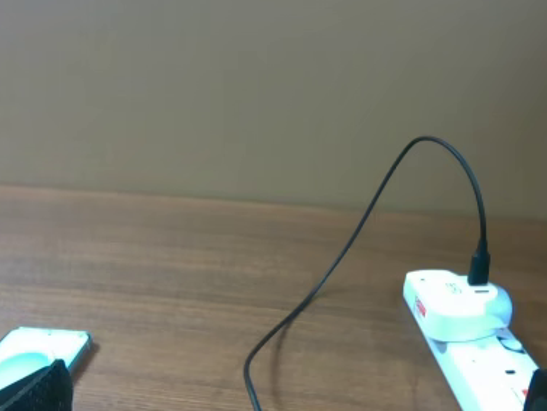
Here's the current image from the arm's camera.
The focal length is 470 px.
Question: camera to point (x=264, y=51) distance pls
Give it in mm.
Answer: Roughly 579 mm.

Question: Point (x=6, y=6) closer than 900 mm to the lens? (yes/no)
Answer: Yes

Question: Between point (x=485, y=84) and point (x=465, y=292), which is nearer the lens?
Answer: I'd say point (x=465, y=292).

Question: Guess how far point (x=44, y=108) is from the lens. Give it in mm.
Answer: About 645 mm.

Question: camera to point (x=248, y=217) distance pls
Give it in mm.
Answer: Its depth is about 610 mm.

